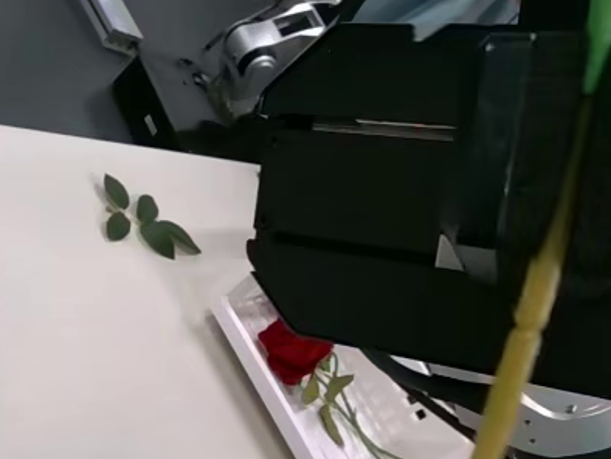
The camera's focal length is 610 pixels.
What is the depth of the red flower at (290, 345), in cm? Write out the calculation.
Real size: about 7.8 cm
Endpoints: (270, 325), (314, 369)
Size in pixels = sqrt((314 - 270)^2 + (369 - 325)^2) = 62 px
Distance from the camera = focal length * real size / size in pixels = 610 * 7.8 / 62 = 76.7 cm
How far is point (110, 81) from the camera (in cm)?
236.8
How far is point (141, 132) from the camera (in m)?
2.248
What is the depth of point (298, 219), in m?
0.143
